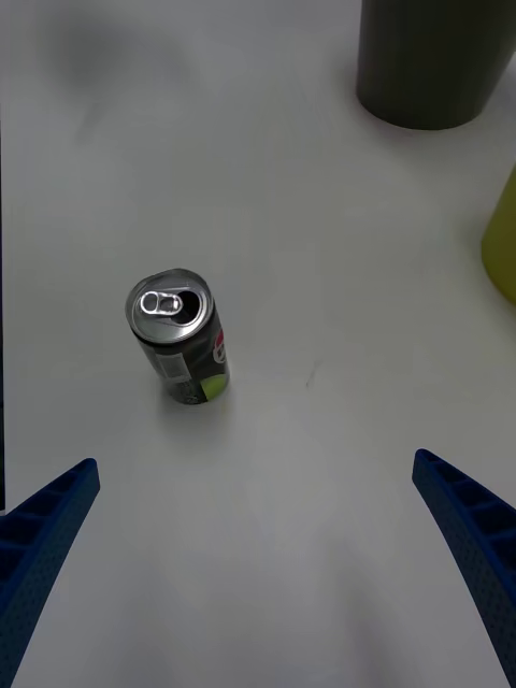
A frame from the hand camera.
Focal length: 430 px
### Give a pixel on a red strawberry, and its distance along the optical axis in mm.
No red strawberry in this image

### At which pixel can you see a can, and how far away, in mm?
(x=182, y=342), 242 mm

